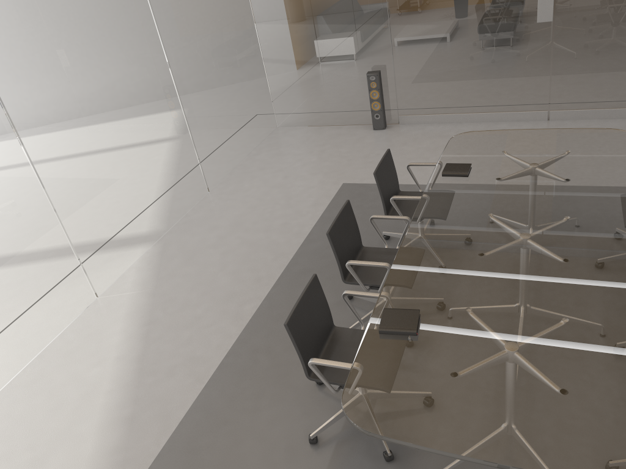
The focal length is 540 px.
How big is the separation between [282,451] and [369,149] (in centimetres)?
403

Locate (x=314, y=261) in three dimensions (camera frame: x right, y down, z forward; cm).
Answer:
(1, 22, 454)

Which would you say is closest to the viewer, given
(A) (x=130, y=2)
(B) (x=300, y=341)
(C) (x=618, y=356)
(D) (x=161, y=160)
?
(C) (x=618, y=356)

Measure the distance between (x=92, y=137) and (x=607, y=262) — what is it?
388 cm

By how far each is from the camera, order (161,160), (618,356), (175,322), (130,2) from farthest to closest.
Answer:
1. (161,160)
2. (130,2)
3. (175,322)
4. (618,356)

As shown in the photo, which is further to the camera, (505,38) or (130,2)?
(505,38)

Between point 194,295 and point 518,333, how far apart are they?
2736 mm

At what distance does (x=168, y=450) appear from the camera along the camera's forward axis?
10.3ft

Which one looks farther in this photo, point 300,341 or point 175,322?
point 175,322

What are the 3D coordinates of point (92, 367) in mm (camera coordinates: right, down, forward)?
(-1585, 956, 3899)

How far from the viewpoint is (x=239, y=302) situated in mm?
4244

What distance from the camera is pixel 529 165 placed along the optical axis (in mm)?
3775

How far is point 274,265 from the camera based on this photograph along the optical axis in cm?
459

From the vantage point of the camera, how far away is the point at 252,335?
12.7 feet

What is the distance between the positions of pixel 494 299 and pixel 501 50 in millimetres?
4099

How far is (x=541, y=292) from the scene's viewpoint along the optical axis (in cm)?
267

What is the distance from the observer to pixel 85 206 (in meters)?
4.48

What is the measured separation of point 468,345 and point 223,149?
14.7 feet

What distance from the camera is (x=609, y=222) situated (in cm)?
305

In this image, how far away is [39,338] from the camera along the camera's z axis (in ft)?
13.6

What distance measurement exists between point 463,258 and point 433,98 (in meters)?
3.89

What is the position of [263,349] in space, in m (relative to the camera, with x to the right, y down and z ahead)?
(-0.34, 0.79, 3.74)

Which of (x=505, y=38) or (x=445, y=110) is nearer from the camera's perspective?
(x=505, y=38)
